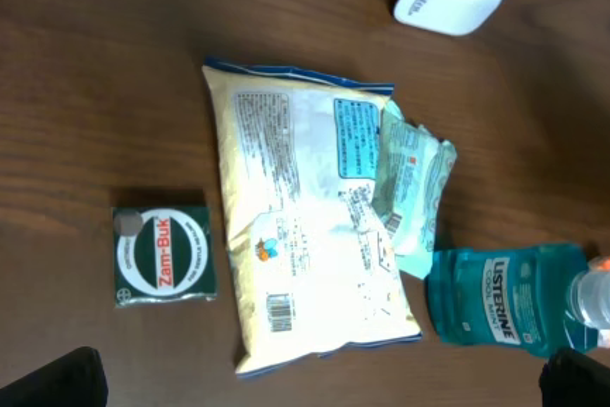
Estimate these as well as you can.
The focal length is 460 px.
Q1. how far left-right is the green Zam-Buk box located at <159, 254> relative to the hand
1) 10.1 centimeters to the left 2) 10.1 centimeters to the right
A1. 1)

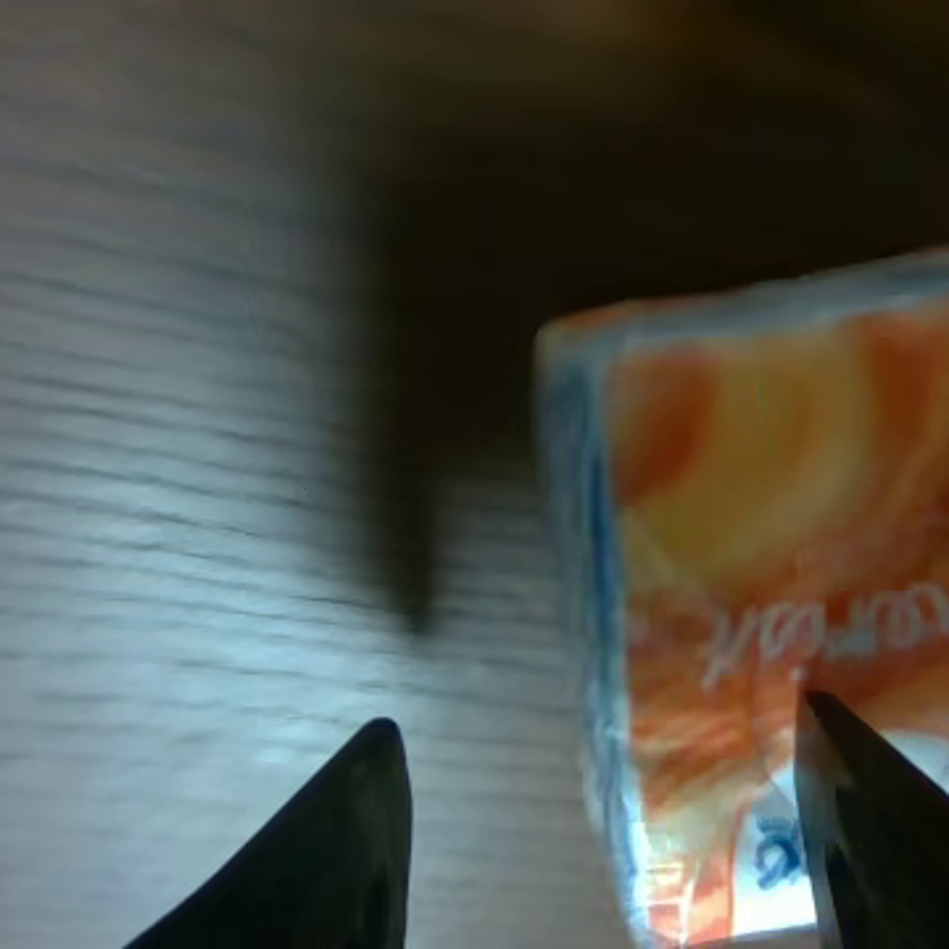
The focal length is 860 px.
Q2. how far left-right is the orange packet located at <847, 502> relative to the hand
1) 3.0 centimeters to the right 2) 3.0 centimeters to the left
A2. 1)

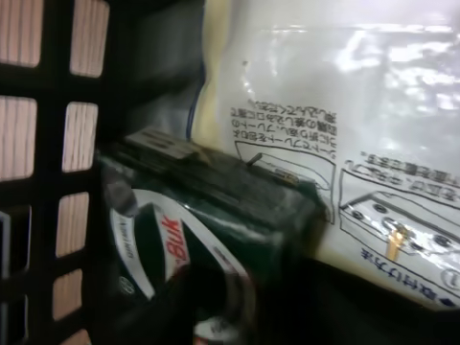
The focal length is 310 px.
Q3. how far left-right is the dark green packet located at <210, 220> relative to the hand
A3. 0.7 centimeters to the left

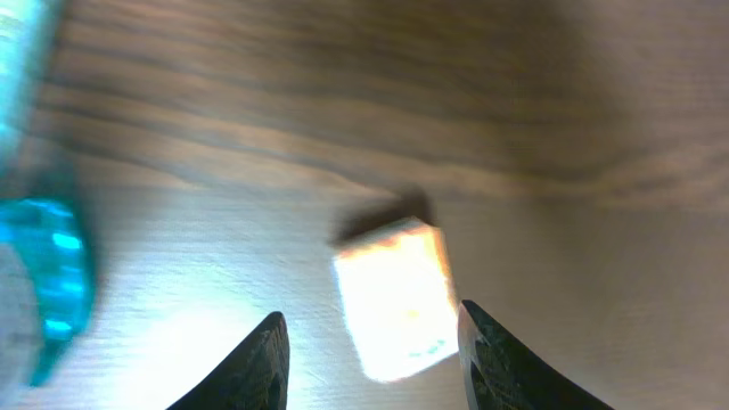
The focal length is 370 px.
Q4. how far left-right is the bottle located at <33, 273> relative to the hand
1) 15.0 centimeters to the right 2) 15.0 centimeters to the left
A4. 2)

